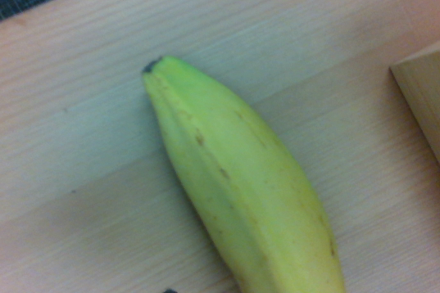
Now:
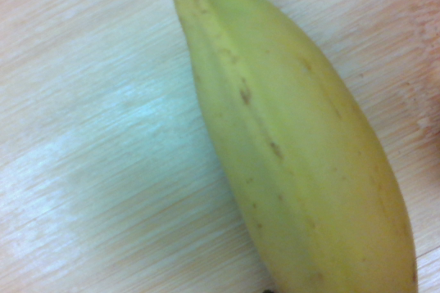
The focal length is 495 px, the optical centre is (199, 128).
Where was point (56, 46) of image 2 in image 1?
out of view
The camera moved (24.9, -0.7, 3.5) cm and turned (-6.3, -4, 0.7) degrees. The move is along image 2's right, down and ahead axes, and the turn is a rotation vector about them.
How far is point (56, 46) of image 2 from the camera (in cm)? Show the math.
In image 1: out of view, so can't triangulate
Estimated depth ≈ 11.6 cm
